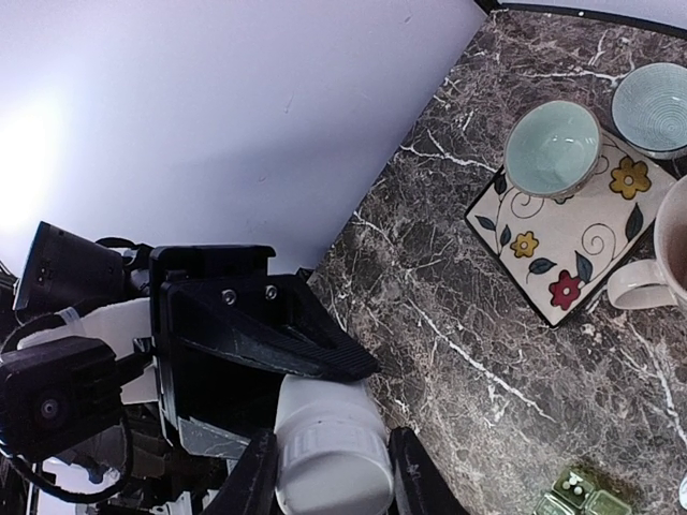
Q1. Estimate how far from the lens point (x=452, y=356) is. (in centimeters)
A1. Looking through the camera, point (x=452, y=356) is about 43.7 centimeters away.

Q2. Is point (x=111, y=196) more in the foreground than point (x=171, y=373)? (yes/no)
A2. no

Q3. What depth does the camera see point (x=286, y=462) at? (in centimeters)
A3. The z-distance from the camera to point (x=286, y=462) is 7.7 centimeters.

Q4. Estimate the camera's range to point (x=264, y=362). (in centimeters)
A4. The scene depth at point (x=264, y=362) is 11.7 centimeters.

